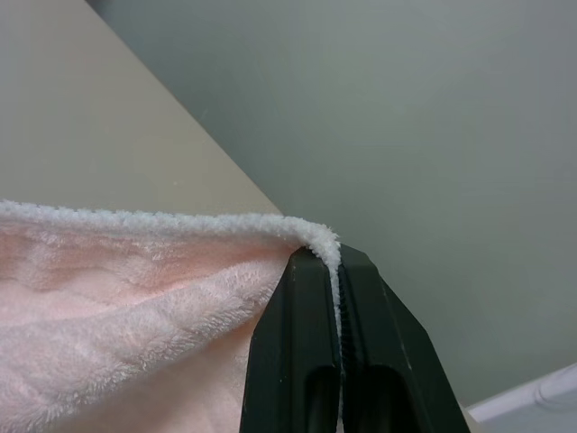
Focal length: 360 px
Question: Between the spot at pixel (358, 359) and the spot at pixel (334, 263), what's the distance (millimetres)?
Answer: 23

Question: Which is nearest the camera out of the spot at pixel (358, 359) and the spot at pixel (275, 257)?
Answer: spot at pixel (358, 359)

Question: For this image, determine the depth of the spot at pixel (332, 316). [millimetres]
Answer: 68

